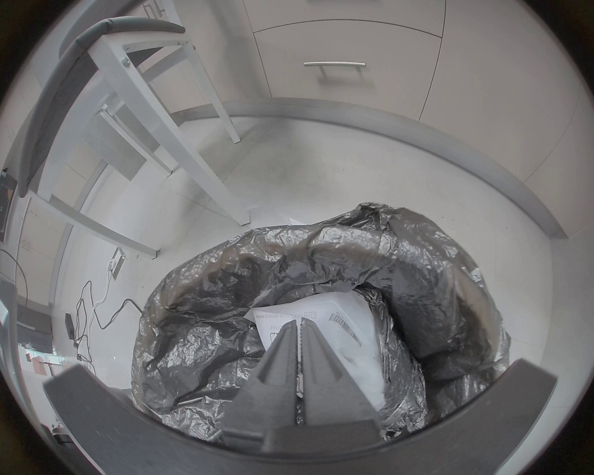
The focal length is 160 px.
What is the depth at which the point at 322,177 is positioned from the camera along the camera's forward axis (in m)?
0.399

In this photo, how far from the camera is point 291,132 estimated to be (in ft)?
1.642

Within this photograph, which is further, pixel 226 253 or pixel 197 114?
pixel 197 114

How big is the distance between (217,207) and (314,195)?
267mm

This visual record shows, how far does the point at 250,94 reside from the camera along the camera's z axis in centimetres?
44.8

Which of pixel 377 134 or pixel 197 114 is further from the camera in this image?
pixel 197 114

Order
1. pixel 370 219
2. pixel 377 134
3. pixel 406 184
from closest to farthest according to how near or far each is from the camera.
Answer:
1. pixel 370 219
2. pixel 406 184
3. pixel 377 134

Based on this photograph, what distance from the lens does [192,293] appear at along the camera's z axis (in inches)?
2.97

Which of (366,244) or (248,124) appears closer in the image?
(366,244)

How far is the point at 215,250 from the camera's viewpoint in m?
0.078

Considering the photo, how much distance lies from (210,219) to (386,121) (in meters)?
0.585

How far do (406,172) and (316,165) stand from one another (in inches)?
9.94

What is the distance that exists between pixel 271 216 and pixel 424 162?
1.552 ft

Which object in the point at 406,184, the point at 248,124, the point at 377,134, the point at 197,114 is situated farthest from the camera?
the point at 197,114

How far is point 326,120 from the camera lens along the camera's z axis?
492 mm

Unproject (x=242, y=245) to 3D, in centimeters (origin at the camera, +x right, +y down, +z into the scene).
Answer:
(-2.5, 0.4, 7.1)

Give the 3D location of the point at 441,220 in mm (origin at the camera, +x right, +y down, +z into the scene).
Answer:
(347, -41, 302)

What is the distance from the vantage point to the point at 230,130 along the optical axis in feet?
1.586

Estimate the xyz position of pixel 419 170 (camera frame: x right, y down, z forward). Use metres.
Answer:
(0.349, -0.190, 0.363)

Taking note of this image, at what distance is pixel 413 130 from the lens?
351 mm

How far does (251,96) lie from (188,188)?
0.404 meters

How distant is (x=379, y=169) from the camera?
382mm

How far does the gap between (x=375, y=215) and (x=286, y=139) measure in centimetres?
51.0
